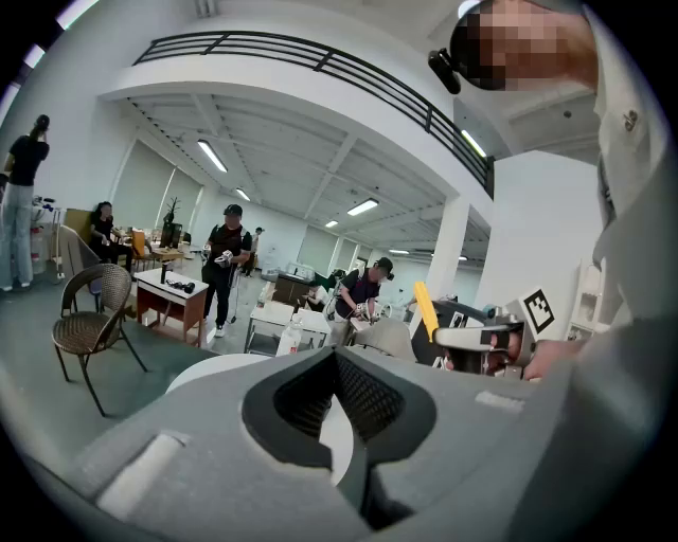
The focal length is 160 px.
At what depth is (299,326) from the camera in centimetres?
50.4

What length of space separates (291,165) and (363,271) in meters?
2.68

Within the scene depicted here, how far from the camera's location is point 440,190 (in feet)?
5.84

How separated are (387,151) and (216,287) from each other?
261.6cm

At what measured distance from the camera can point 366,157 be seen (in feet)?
6.80

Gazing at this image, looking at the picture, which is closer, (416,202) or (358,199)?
(416,202)

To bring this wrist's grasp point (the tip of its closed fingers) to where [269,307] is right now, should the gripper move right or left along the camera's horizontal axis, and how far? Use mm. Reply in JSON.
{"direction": "left", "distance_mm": 638}

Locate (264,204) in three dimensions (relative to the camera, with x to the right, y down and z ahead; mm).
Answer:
(-2431, -2192, 5053)

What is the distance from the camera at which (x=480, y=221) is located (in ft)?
6.60

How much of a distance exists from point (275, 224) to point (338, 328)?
14.609 ft

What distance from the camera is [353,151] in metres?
2.04

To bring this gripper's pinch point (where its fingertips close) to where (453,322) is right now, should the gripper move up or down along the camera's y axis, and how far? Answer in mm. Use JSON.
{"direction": "down", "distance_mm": 354}

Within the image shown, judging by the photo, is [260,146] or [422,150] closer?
[422,150]

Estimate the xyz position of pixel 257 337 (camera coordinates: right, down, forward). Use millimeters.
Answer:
(-792, 713, 1485)

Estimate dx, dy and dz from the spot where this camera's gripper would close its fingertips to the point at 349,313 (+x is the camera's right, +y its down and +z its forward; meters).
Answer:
(0.163, 0.503, 1.788)

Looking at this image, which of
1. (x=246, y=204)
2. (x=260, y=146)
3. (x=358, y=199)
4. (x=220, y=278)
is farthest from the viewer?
(x=246, y=204)

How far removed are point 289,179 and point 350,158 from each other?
1943 millimetres

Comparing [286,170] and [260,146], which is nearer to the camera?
[260,146]

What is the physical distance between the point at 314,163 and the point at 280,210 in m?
3.08

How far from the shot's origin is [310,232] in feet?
17.28

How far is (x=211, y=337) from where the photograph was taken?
1669 mm

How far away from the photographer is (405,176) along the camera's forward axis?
7.196 ft

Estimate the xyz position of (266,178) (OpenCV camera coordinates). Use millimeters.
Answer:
(-1838, -2423, 3785)

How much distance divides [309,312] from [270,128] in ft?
8.78

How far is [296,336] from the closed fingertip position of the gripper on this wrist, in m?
0.43

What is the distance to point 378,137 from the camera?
1.33 metres

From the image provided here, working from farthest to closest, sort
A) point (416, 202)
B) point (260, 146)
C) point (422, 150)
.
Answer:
point (416, 202), point (260, 146), point (422, 150)
